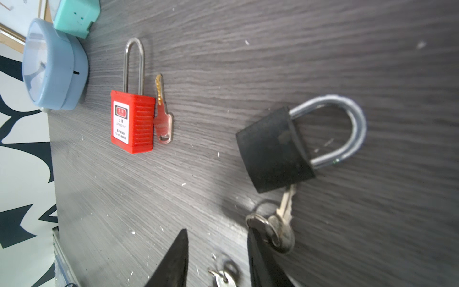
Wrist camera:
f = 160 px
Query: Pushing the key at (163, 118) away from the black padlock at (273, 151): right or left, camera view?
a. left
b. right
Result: a. left
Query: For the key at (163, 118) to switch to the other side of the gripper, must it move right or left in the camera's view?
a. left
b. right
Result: b. right
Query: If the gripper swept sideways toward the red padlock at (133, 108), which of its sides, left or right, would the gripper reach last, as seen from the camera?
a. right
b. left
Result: b. left
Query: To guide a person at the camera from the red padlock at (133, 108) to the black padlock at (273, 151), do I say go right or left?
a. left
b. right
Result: b. right
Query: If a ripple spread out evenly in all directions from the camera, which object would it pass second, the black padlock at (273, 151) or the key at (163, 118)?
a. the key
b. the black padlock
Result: a. the key
